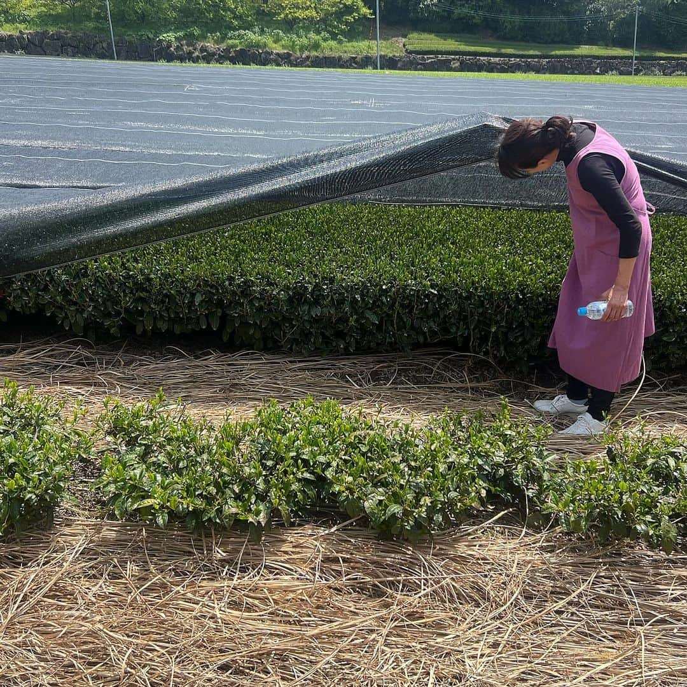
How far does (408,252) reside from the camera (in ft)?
12.1

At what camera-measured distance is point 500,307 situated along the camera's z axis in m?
3.36

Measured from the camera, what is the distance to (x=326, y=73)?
604 inches

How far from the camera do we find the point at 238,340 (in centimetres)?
362

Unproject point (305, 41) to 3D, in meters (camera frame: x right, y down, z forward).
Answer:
(-1.54, -12.34, 26.88)

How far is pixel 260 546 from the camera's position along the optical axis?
230cm

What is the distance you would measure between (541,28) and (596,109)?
28279 mm

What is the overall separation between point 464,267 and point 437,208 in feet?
3.64

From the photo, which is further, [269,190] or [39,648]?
[269,190]

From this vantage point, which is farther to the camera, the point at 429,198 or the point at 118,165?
the point at 118,165

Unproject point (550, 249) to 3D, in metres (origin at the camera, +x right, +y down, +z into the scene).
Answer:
(1.16, -0.53, 3.70)

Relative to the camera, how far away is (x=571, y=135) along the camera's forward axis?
8.21ft

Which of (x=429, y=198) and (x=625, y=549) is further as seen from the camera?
(x=429, y=198)

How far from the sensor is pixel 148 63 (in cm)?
1578

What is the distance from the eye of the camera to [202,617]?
207 cm

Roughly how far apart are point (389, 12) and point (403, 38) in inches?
102

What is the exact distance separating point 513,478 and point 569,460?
31 cm

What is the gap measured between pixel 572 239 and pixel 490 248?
528mm

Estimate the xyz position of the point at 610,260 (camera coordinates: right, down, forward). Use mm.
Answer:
(1064, -330, 2621)

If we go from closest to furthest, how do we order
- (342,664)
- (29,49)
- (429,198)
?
(342,664)
(429,198)
(29,49)

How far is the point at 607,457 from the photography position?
2.61 metres

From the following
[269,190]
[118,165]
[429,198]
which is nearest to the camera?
[269,190]

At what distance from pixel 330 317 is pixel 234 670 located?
190 centimetres
